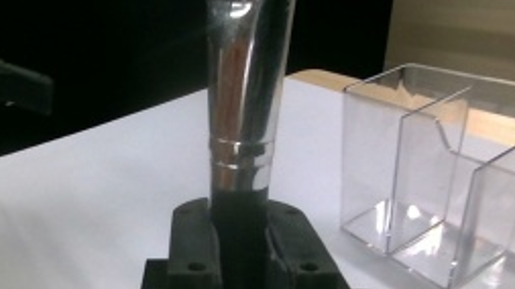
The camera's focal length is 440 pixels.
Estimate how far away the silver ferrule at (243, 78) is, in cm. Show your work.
True span ≈ 1.2 cm
Opposite edges: (208, 78), (281, 78)
Span in pixels = 281 − 208 = 73 px
Depth = focal length × true span / span in pixels = 440 × 1.2 / 73 = 7.2 cm
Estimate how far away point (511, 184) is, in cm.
18.9
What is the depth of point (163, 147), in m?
0.461
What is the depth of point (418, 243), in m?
0.249
